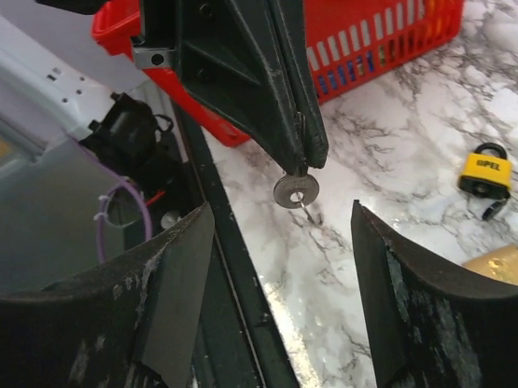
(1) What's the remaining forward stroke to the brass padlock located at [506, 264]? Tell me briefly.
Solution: The brass padlock located at [506, 264]: 0.060 metres.
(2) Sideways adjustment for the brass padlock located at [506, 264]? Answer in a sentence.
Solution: That's 0.195 metres right.
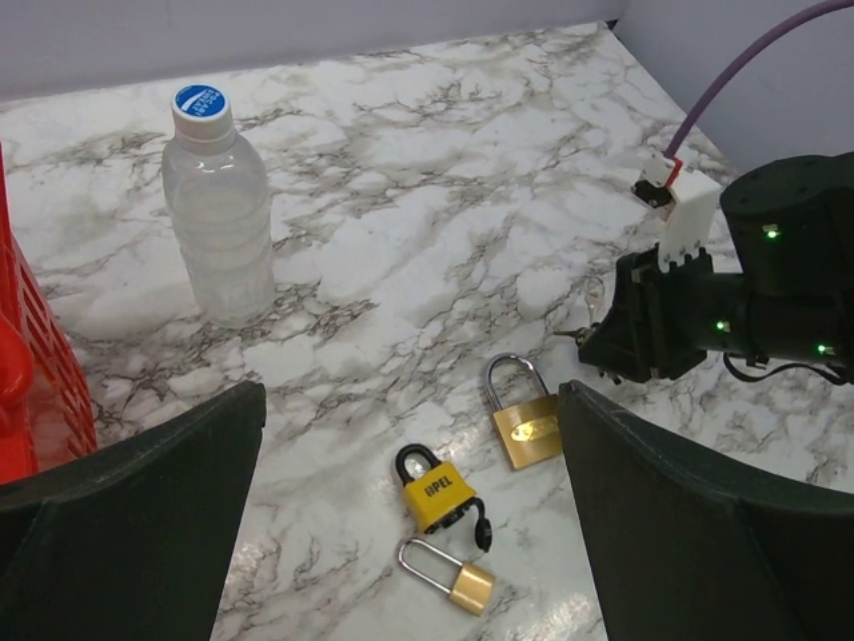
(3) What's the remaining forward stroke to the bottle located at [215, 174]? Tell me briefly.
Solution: The bottle located at [215, 174]: 0.181 metres.
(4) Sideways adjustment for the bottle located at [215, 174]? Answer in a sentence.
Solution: That's 0.119 metres left.
